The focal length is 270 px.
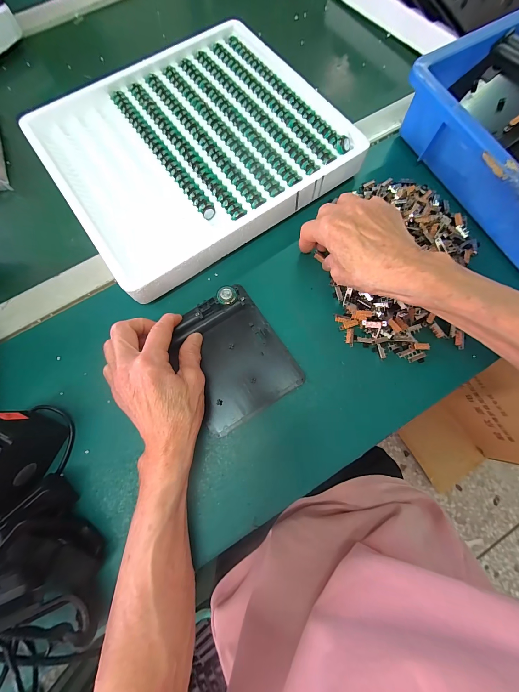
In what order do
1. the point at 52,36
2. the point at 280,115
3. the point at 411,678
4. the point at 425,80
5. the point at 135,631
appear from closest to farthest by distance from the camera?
the point at 411,678 < the point at 135,631 < the point at 425,80 < the point at 280,115 < the point at 52,36

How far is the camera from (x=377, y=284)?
0.218 m

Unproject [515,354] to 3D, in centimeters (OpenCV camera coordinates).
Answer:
(19.7, 0.7, 20.9)

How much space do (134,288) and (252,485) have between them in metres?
0.224

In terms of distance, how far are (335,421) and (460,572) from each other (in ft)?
0.753

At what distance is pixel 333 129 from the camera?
12.85 inches

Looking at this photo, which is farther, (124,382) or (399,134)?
(399,134)

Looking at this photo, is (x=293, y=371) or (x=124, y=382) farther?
(x=293, y=371)

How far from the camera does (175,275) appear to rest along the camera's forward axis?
0.281 meters

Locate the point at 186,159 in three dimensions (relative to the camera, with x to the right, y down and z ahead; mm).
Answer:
(-86, -219, 318)

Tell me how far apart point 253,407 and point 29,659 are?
0.276 meters

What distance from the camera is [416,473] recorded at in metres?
0.966

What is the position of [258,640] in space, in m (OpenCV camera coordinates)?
(-0.001, 0.282, 0.260)

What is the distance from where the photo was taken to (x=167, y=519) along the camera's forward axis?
0.712 feet

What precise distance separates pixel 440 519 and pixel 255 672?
26.2 centimetres

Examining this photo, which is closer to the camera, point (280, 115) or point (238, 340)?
point (238, 340)

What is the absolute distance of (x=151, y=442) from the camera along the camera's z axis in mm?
230

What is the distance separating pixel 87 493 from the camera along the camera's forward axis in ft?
0.857

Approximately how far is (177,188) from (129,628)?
400mm

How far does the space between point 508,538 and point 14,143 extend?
1626 millimetres

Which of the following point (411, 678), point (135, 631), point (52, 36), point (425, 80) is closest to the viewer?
point (411, 678)

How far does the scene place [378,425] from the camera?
0.273 m

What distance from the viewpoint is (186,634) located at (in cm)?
21.7
